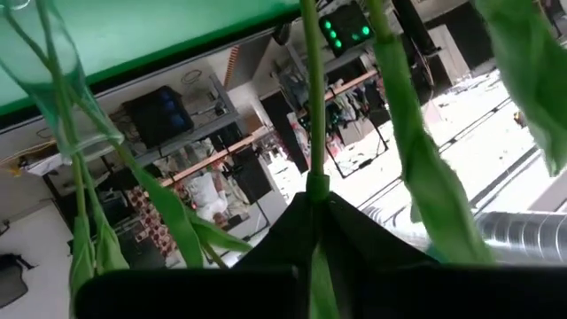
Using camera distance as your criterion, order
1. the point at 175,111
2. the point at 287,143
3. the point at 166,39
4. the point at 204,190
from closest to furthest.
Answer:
1. the point at 166,39
2. the point at 175,111
3. the point at 204,190
4. the point at 287,143

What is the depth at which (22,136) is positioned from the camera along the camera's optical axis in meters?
2.20

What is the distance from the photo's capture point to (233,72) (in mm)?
3363

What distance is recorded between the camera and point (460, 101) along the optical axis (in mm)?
4904

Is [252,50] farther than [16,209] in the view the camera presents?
No

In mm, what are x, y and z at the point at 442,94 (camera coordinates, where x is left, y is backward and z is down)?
(-2226, -3973, -883)

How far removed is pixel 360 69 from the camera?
3.50m

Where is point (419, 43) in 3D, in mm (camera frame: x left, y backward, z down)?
(-1286, -2680, -1069)

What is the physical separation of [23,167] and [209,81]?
1.88 m

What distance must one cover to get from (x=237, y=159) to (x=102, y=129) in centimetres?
305.7

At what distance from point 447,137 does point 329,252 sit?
209.39 inches

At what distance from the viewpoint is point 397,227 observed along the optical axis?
385.1 centimetres

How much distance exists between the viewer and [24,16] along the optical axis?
0.23 meters

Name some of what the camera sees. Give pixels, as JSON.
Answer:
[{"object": "thin green stem", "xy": [316, 133]}]

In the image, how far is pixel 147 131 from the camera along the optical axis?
2690 mm

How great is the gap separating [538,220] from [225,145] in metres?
2.94

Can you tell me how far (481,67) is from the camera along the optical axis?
5264 millimetres

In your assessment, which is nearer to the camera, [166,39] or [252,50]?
[166,39]
